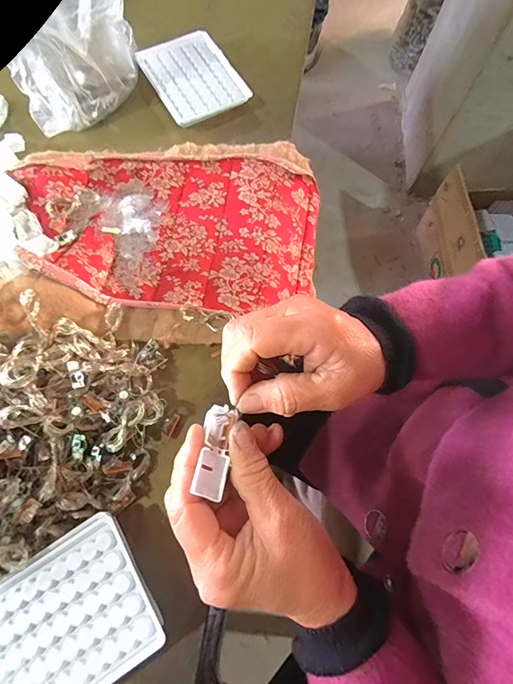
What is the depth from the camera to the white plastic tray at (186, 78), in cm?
46.0
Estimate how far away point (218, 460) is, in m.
0.22
